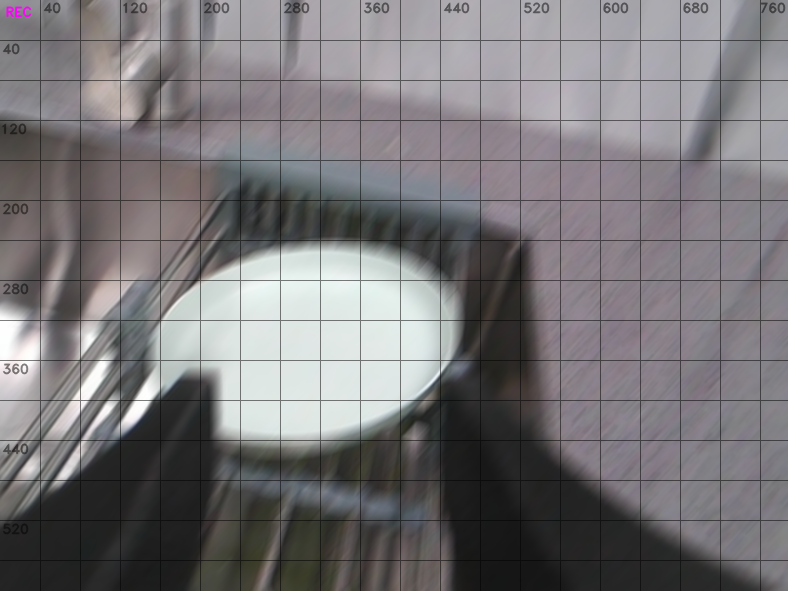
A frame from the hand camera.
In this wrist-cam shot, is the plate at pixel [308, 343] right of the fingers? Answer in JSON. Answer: {"value": false}
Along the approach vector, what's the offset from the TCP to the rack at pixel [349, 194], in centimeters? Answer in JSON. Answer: {"value_cm": 38.1}
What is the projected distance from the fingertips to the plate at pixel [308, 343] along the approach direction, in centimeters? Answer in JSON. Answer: {"value_cm": 28.6}
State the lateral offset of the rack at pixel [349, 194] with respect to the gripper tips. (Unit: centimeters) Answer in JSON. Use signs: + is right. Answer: {"right_cm": 1.5}
